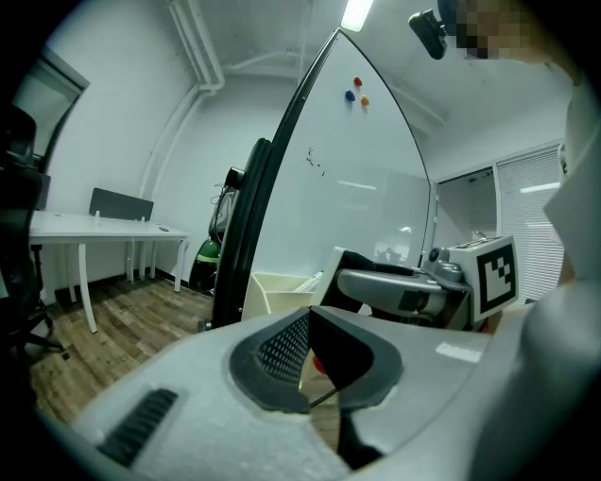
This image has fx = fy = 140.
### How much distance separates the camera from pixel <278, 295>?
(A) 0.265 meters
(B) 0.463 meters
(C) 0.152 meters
C

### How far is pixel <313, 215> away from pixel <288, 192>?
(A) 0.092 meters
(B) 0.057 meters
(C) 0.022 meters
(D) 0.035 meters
B

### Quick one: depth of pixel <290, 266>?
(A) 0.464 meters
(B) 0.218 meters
B

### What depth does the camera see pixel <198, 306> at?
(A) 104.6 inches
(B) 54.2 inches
B

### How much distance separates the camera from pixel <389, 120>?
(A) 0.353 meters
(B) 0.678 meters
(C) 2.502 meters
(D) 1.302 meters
A

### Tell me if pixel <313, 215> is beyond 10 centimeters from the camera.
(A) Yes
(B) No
A

